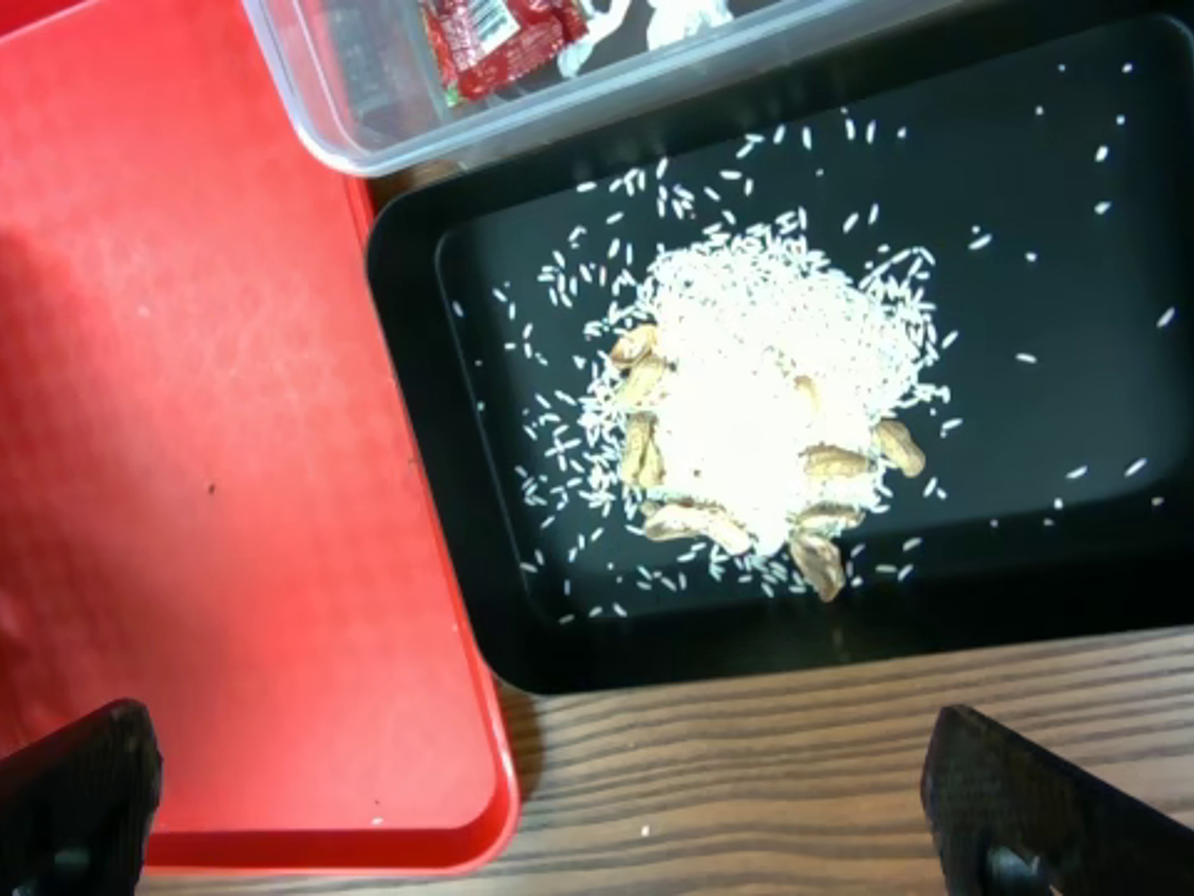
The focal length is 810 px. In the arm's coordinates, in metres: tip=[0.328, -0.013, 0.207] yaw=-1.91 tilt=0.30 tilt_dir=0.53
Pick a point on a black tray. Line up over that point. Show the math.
Black tray: at (1190, 543)
Where the gripper would land: (674, 412)
Gap right in the image ≈ 0.172 m
Gap up in the image ≈ -0.036 m
Image right, in the arm's axes = (cos(yaw), sin(yaw)) = (cos(-1.91), sin(-1.91)) = (-0.333, -0.943)
Image up, in the arm's axes = (-sin(yaw), cos(yaw)) = (0.943, -0.333)
Move = gap right × image right + gap up × image up = 0.172 × (-0.333, -0.943) + (-0.036) × (0.943, -0.333) = (-0.091, -0.150) m
New position = tip + move = (0.328, -0.013) + (-0.091, -0.150) = (0.237, -0.163) m
Length of the move = √((-0.091)² + (-0.150)²) = 0.175 m
Lined up already (within 0.02 m)? 0.175 ≥ 0.02, so no
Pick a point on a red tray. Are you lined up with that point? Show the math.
Red tray: at (68, 232)
Where the gripper would land: (674, 412)
Gap right in the image ≈ -0.264 m
Gap up in the image ≈ 0.063 m
Image right, in the arm's axes = (cos(yaw), sin(yaw)) = (cos(-1.91), sin(-1.91)) = (-0.333, -0.943)
Image up, in the arm's axes = (-sin(yaw), cos(yaw)) = (0.943, -0.333)
Move = gap right × image right + gap up × image up = -0.264 × (-0.333, -0.943) + 0.063 × (0.943, -0.333) = (0.147, 0.228) m
New position = tip + move = (0.328, -0.013) + (0.147, 0.228) = (0.475, 0.215) m
Length of the move = √(0.147² + 0.228²) = 0.271 m
Lined up (within 0.02 m)? 0.271 ≥ 0.02, so no
